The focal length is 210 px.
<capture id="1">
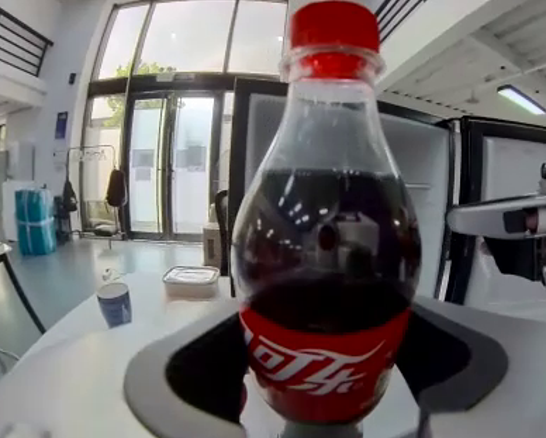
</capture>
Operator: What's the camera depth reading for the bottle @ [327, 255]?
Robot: 4.8 centimetres
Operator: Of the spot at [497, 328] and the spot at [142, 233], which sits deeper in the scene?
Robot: the spot at [142, 233]
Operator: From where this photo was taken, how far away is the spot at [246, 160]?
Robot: 26.6 centimetres
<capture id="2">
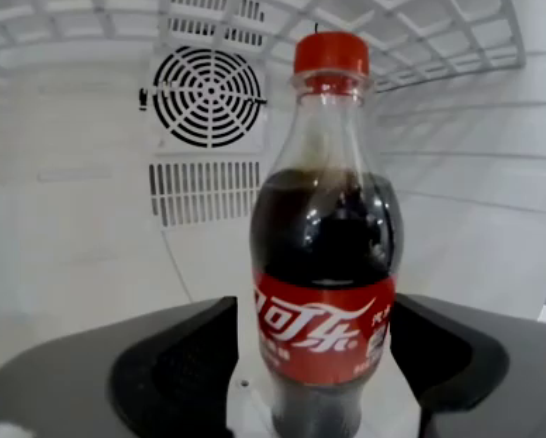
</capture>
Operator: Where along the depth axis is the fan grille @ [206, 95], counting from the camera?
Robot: 13.5 centimetres
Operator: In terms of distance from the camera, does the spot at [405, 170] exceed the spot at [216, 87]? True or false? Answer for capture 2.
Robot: true
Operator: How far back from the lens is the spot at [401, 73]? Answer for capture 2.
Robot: 14.2 centimetres
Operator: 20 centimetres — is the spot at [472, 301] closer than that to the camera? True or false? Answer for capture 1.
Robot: false
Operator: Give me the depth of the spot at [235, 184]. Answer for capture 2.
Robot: 16.8 centimetres
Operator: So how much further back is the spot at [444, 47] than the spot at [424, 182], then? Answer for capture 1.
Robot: 77.7 centimetres
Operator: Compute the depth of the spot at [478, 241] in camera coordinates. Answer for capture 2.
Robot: 12.4 centimetres
